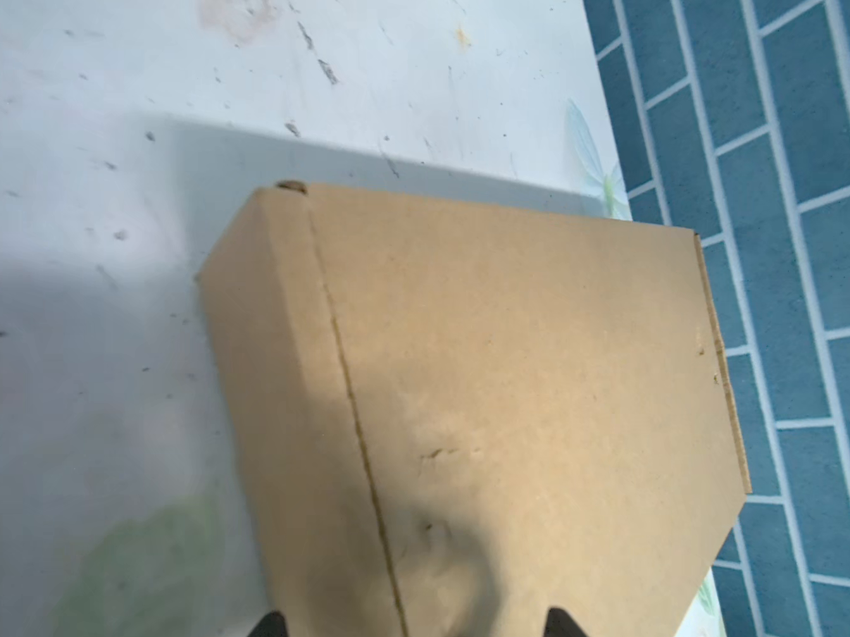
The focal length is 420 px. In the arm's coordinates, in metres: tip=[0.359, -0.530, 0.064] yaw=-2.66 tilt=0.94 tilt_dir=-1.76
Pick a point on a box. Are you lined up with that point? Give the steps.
Box: at (511, 363)
Spot straight below the gripper: (407, 630)
Error right in the image ≈ 0.031 m
Error up in the image ≈ 0.059 m
Image right, in the arm's axes = (cos(yaw), sin(yaw)) = (cos(-2.66), sin(-2.66)) = (-0.886, -0.463)
Image up, in the arm's axes = (-sin(yaw), cos(yaw)) = (0.463, -0.886)
Move = error right × image right + error up × image up = 0.031 × (-0.886, -0.463) + 0.059 × (0.463, -0.886) = (0.000, -0.067) m
Goal = tip + move = (0.359, -0.530) + (0.000, -0.067) = (0.359, -0.597) m
Distance to move = √(0.000² + (-0.067)²) = 0.067 m
Lined up (within 0.02 m)? 0.067 ≥ 0.02, so no
